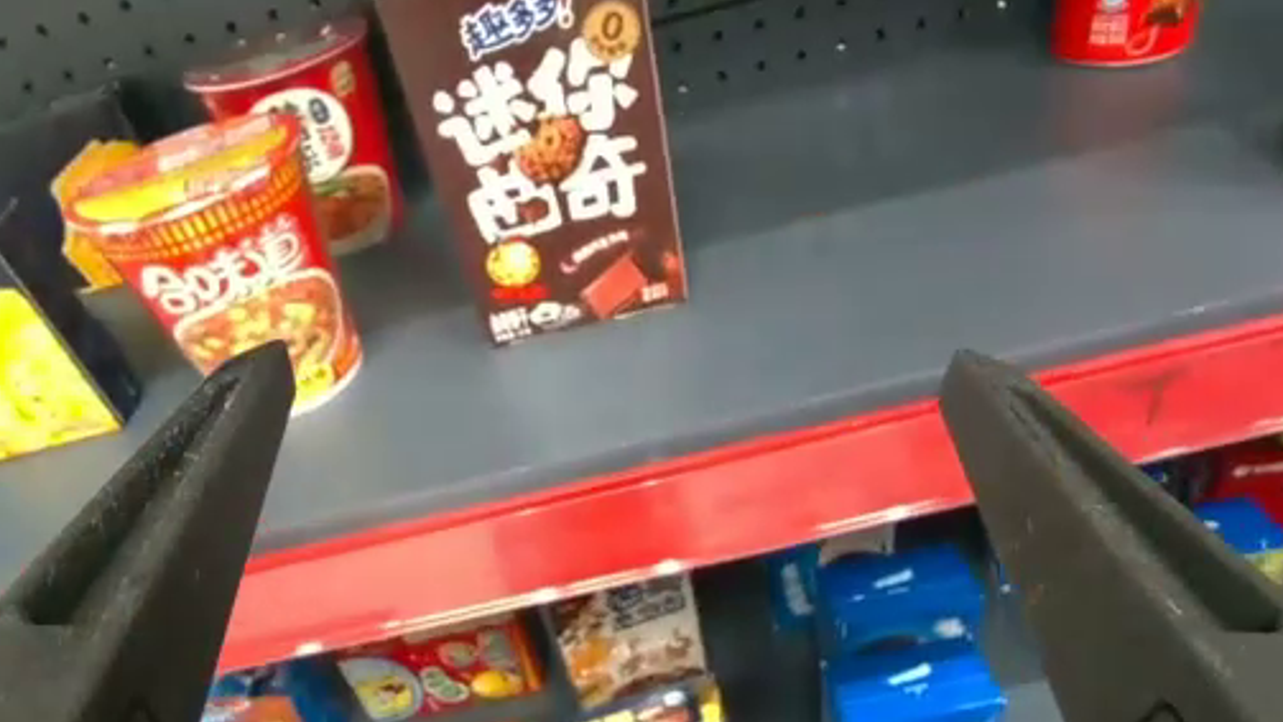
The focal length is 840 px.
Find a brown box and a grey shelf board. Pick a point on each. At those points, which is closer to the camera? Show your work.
Brown box: pixel (519, 31), depth ≈ 28.3 cm
Grey shelf board: pixel (985, 197), depth ≈ 37.6 cm
Compare the depths: 28.3 < 37.6
Answer: brown box
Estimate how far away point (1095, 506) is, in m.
0.089
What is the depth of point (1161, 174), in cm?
36.1
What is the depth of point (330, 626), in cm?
30.9
